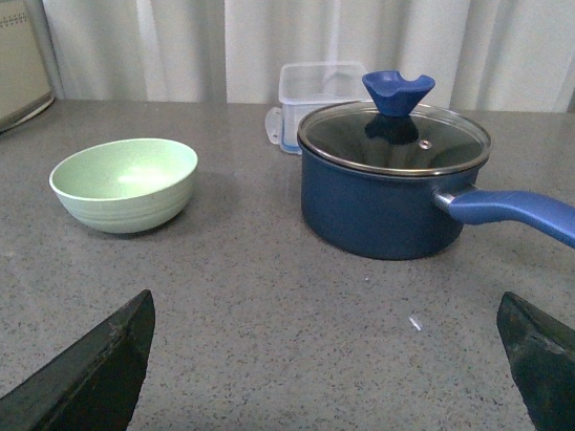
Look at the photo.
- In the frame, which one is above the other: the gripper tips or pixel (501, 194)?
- pixel (501, 194)
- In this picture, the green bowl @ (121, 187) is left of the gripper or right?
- left
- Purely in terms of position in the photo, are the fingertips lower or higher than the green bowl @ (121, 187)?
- lower
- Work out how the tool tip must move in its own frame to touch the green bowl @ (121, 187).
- left 18.3 cm / down 13.4 cm / forward 32.2 cm
